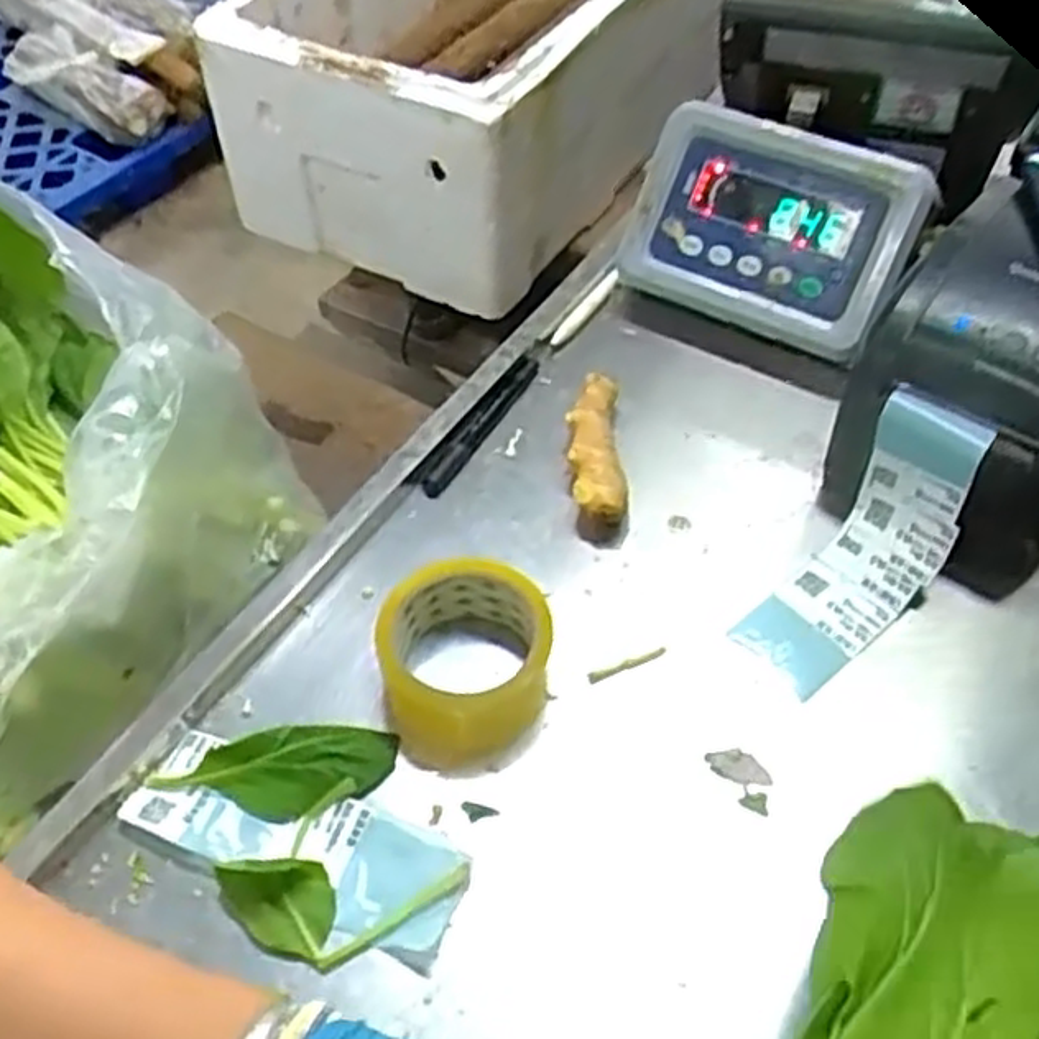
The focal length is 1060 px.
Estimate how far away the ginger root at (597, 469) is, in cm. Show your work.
Endpoints: (589, 374), (607, 545)
Real span ≈ 11.4 cm
Span in pixels = √((607 - 589)² + (545 - 374)²) = 172 px
Depth = focal length × real span / span in pixels = 1060 × 11.4 / 172 = 70.3 cm
